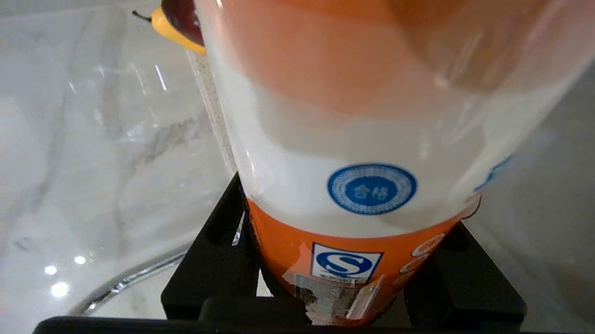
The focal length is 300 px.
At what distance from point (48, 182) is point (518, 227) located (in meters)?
0.643

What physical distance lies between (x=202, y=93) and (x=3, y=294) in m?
0.403

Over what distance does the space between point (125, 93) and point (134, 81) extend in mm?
23

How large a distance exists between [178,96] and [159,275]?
0.302m

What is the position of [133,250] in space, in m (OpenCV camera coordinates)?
(-0.267, 0.130, 0.485)

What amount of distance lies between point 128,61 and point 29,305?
1.262 feet

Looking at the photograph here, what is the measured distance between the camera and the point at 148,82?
456 mm

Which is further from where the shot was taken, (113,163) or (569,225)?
(113,163)

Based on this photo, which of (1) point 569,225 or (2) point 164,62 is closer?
(1) point 569,225

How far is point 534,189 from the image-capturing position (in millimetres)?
359

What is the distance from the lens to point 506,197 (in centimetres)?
39.2

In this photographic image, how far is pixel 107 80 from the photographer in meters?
0.431

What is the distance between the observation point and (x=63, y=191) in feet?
1.415

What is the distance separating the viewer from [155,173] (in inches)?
18.91

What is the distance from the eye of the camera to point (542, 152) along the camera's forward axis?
1.105 feet

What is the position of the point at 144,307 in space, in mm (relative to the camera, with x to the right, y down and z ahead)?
(-262, 234, 509)

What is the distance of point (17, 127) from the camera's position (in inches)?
15.63

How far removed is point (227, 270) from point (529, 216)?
0.427m

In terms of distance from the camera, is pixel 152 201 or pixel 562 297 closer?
pixel 562 297

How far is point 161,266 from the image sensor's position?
443 millimetres

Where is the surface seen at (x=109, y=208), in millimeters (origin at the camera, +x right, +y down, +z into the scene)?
(-290, 60, 460)
